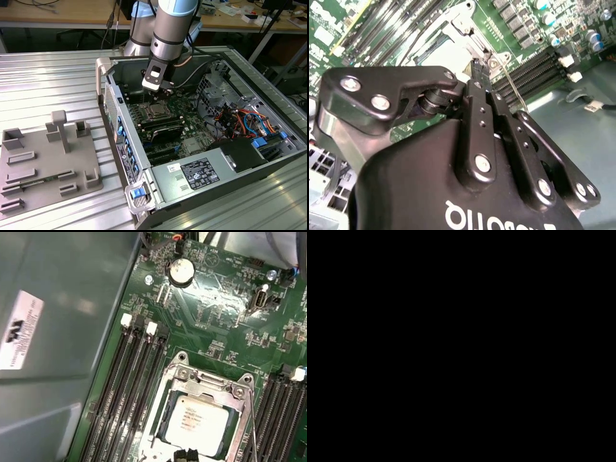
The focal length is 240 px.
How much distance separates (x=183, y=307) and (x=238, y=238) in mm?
83

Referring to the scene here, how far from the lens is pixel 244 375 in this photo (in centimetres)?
19.3

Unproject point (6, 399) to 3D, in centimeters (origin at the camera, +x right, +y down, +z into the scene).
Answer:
(-6.0, 2.2, 9.8)

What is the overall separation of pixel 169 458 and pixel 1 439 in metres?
0.123

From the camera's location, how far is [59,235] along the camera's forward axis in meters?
0.101

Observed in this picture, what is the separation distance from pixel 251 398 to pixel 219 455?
0.166 feet

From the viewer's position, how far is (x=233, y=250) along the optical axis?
0.220m

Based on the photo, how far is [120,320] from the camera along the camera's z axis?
0.204m

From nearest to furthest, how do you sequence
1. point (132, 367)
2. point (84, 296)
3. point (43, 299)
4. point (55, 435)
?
point (43, 299) < point (84, 296) < point (55, 435) < point (132, 367)

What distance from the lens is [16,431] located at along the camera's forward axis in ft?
0.375

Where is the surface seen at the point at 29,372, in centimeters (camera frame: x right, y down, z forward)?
(-5.5, 1.1, 10.8)

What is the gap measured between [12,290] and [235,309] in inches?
6.46

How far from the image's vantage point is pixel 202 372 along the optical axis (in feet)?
0.630

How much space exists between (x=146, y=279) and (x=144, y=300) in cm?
1.7

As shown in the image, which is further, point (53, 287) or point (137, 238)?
point (137, 238)

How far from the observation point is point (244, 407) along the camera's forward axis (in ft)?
0.615

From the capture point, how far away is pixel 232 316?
200 mm

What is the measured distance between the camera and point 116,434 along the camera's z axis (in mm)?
192

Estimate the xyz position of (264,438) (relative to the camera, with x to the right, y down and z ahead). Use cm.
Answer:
(8.8, 7.2, 18.5)

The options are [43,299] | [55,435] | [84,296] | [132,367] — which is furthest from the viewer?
[132,367]

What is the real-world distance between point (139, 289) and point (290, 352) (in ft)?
0.439

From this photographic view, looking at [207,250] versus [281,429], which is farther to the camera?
[207,250]

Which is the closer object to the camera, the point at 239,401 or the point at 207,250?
the point at 239,401
